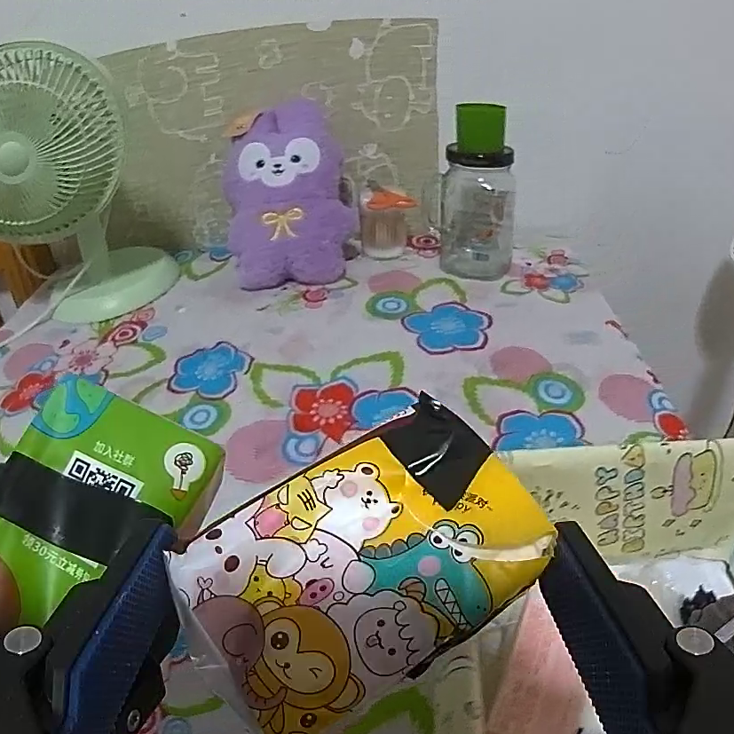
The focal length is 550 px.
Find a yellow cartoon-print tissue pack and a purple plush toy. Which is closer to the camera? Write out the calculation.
Yellow cartoon-print tissue pack: pixel (330, 587), depth ~ 10.2 cm
Purple plush toy: pixel (291, 225), depth ~ 56.5 cm
Compare the depths: 10.2 < 56.5
Answer: yellow cartoon-print tissue pack
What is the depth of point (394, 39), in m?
0.56
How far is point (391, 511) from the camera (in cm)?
11.2
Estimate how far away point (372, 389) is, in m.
0.44
